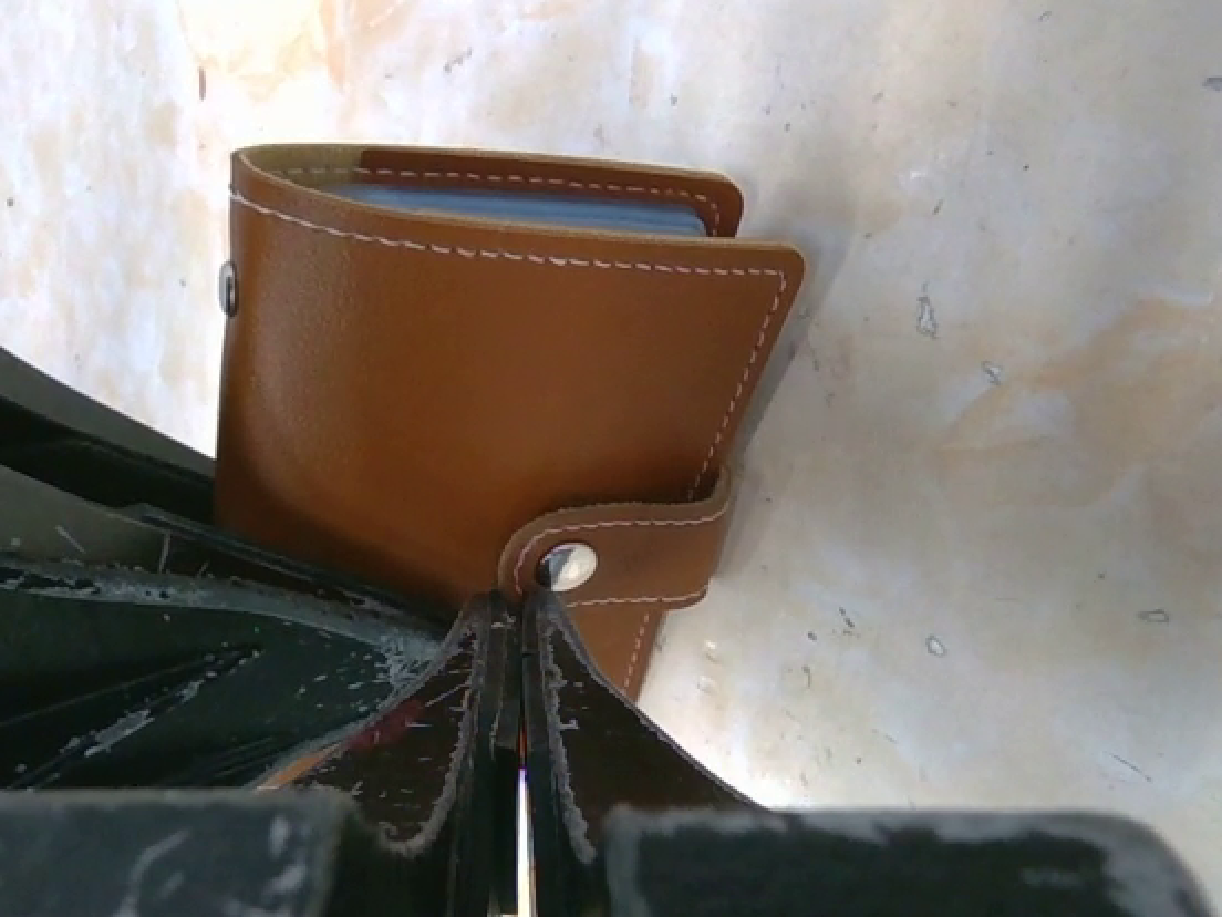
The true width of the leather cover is 7.4 centimetres.
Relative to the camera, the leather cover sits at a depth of 12.3 centimetres.
